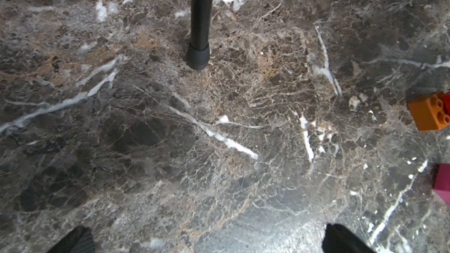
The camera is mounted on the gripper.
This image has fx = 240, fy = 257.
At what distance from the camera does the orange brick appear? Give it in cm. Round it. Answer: Roughly 25 centimetres
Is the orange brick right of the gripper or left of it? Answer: Right
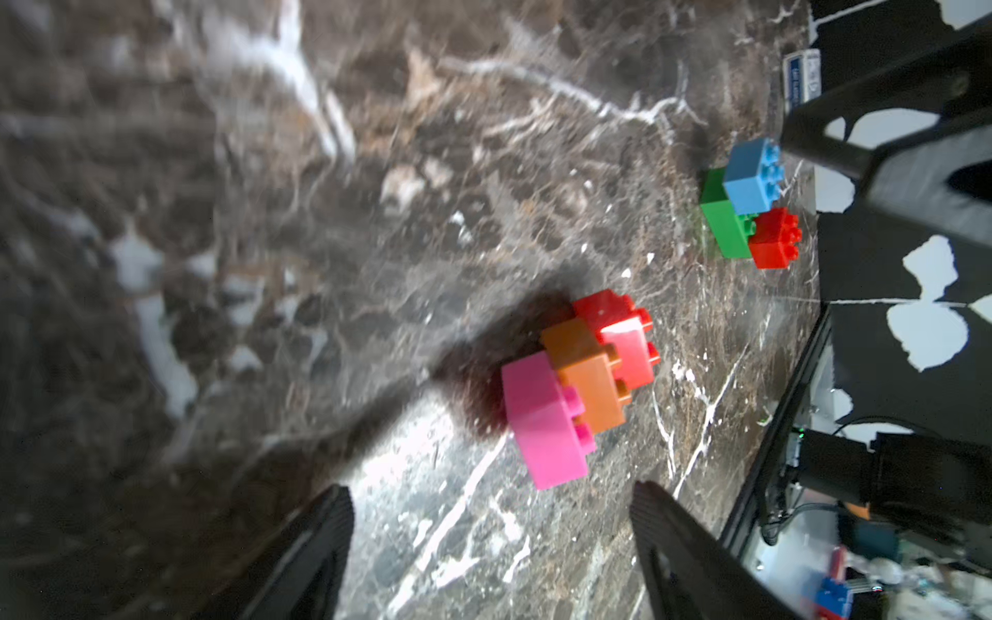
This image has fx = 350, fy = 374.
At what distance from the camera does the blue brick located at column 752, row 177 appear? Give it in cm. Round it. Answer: Roughly 22 centimetres
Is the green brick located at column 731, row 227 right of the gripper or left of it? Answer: Right
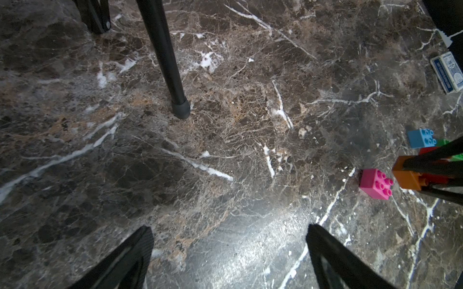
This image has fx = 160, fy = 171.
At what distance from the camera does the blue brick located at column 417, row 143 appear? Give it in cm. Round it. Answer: Roughly 30 centimetres
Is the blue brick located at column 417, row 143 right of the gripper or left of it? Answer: Right
